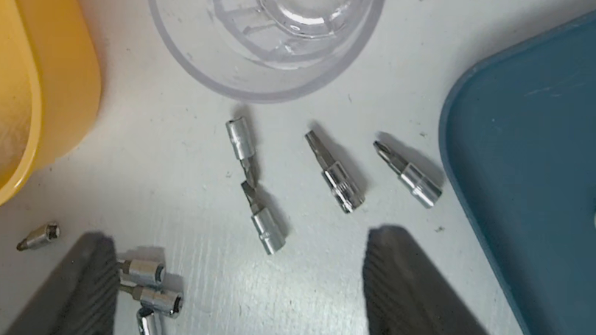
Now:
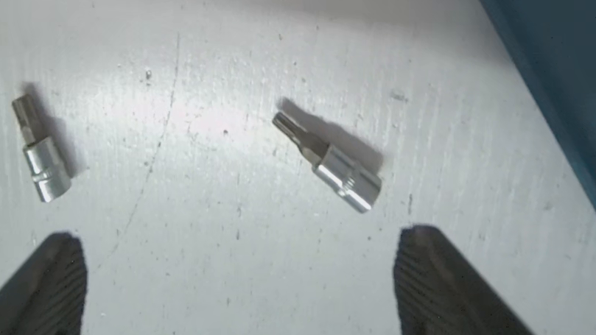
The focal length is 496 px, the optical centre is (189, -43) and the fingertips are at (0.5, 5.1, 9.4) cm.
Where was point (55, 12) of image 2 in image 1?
[264, 300]
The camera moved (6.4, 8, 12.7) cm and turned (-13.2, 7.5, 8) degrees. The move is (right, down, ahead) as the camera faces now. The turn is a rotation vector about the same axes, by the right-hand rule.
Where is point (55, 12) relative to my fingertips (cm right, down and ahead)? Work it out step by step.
Same point in image 1: (264, 300)
Lens distortion: small
Without the rotation = (264, 300) rotated by (13.2, -7.5, -8) degrees = (227, 141)
Shift in x = 227 - 55 = 172 px
Pixels from centre = 227 - 189 = 38 px
Depth = (focal length * move right - pixels from centre * move ahead) / shift = (496 * 6.4 - 38 * 12.7) / 172 = (3174.4 - 482.6) / 172 = 2691.8 / 172 = 15.7 cm
Right of the camera = (x - centre x) * depth / focal length = (55 - 189) * 15.7 / 496 = -4.2 cm
Down from the camera = (y - centre y) * depth / focal length = (12 - (-43)) * 15.7 / 496 = 1.7 cm
From the fingertips = (right, down, depth) - fingertips = (-4.2, 1.7, 15.7) - (0.5, 5.1, 9.4) = (-4.7, -3.4, 6.3) cm
Between the fingers? no
